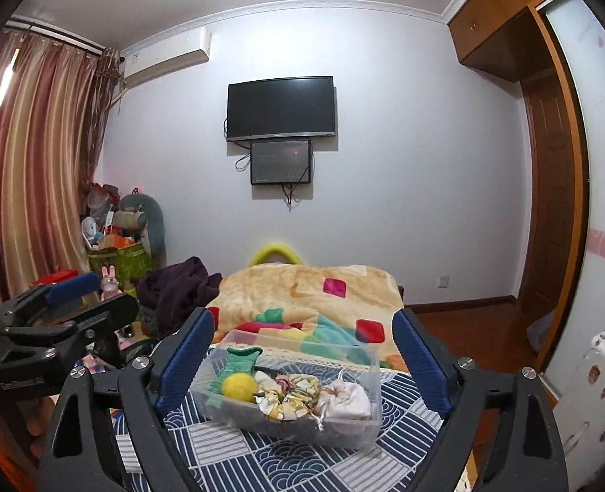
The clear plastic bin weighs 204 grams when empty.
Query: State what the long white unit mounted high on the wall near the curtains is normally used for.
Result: It is an air conditioner, normally used to cool or heat the room.
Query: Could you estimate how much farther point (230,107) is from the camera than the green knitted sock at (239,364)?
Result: approx. 3.7 feet
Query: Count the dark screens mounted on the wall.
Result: There are two dark screens on the wall.
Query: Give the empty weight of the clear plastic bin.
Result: 204 grams
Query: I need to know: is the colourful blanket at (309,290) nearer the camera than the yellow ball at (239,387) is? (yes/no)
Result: no
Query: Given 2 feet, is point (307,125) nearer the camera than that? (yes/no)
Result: no
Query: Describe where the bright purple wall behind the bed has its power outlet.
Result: The wall is white rather than purple, and its outlet is low down on the right side.
